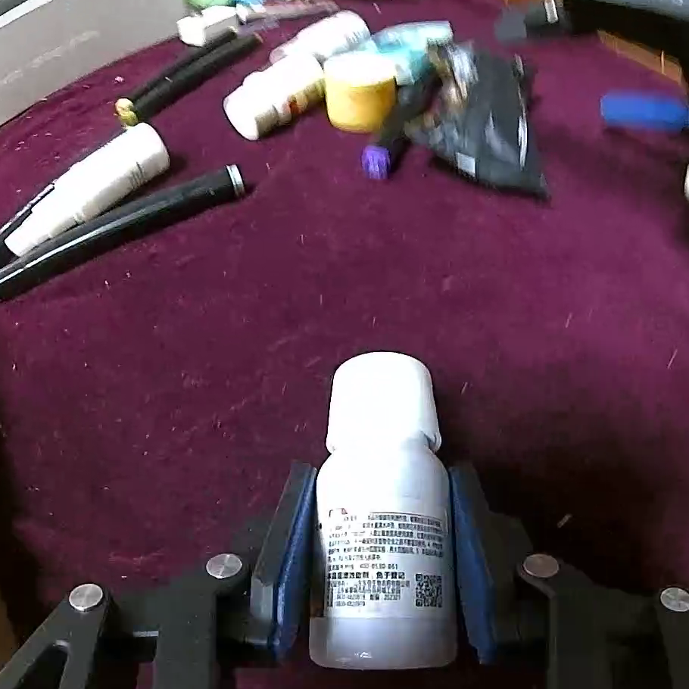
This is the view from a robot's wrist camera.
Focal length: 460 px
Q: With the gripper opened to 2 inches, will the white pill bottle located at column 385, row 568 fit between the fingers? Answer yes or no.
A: yes
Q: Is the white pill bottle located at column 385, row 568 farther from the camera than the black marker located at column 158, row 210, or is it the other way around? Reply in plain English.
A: Seen from the camera, of the white pill bottle located at column 385, row 568 and the black marker located at column 158, row 210 the further one is the black marker.
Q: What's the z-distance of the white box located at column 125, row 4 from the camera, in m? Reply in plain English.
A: From the lens, the white box located at column 125, row 4 is about 0.289 metres away.
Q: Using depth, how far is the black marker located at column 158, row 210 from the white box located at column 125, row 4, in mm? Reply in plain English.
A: The segment joining the black marker located at column 158, row 210 and the white box located at column 125, row 4 has a length of 311 millimetres.
